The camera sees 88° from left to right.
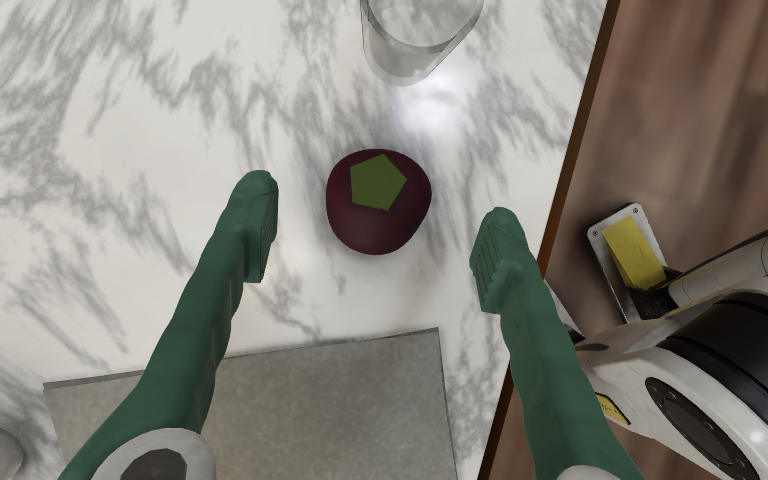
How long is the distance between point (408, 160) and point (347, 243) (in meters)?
0.054

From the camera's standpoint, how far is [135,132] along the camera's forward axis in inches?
8.85

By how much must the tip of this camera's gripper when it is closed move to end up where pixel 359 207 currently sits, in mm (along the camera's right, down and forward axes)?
(-10, -9, 17)

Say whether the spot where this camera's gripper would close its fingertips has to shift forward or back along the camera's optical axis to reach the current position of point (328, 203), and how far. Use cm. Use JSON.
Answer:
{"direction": "forward", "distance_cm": 3.1}

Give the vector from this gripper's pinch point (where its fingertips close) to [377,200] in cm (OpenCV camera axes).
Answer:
(-0.1, -1.2, 1.3)

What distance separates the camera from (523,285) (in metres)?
0.134

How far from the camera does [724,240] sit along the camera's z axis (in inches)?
28.71

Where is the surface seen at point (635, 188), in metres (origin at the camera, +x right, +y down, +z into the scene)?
(0.444, -0.091, 0.703)

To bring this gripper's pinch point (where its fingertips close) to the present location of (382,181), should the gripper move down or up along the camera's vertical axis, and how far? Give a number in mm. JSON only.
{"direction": "up", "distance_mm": 21}

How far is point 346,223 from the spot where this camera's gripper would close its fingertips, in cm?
3.0

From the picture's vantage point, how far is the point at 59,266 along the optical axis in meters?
0.231

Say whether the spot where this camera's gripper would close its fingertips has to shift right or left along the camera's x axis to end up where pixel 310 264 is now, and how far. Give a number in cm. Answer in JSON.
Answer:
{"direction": "left", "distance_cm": 4.3}

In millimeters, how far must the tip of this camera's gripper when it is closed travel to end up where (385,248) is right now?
35

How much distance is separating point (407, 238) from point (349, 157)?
5.2cm

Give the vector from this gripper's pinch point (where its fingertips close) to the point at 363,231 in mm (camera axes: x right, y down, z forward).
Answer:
(-8, 3, 23)

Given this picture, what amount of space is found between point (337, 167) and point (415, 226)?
0.051 metres

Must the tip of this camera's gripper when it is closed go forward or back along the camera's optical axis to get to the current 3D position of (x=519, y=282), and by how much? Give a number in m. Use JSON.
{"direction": "back", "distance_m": 0.040}

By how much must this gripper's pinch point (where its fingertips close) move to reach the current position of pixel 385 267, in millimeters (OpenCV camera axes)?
(3, 24, 70)

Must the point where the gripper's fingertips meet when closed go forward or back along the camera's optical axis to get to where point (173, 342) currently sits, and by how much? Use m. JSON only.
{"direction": "back", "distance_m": 0.089}

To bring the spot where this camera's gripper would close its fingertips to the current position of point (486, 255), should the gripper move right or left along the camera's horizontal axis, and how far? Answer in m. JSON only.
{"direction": "right", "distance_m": 0.044}
